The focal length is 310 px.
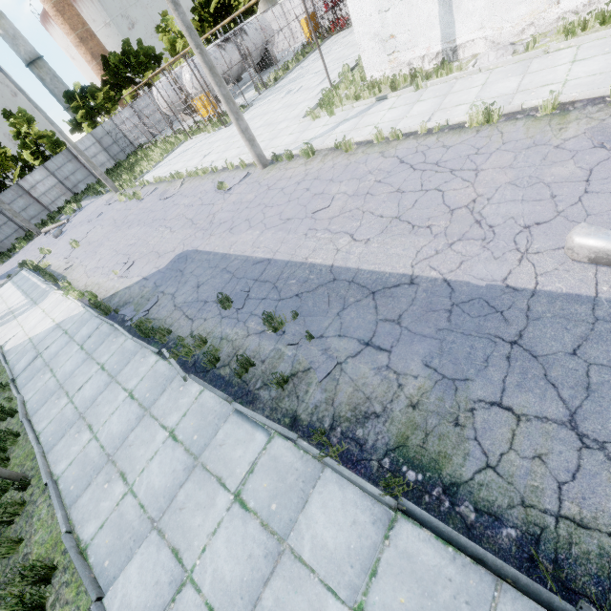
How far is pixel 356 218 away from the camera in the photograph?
7418 millimetres

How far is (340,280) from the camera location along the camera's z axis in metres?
6.25

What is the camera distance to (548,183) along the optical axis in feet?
18.0

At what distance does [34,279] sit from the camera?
57.6 ft

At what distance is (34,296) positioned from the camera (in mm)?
15273

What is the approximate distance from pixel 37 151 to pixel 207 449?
42.8 metres

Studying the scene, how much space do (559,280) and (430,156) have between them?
491 cm

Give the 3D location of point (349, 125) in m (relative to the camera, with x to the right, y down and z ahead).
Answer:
(1.67, -6.78, 11.52)

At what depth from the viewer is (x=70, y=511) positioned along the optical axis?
5453mm

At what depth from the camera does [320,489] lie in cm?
386

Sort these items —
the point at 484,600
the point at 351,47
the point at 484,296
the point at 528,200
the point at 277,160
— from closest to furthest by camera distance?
the point at 484,600 → the point at 484,296 → the point at 528,200 → the point at 277,160 → the point at 351,47

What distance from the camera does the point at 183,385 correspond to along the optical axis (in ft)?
20.6

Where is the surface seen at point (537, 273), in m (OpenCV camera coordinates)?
(3.41, -0.47, 4.48)

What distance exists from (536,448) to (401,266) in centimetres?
343

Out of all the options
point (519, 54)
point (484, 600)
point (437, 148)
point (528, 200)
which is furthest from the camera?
point (519, 54)

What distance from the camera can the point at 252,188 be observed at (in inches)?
462

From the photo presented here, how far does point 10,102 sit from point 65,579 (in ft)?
360

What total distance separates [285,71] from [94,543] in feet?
98.6

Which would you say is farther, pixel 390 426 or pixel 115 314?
pixel 115 314

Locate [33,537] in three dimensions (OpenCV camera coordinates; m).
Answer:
(-4.82, 4.13, 5.42)

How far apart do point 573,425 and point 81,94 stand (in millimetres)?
47802

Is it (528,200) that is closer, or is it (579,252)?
(579,252)

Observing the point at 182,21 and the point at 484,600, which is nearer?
the point at 484,600
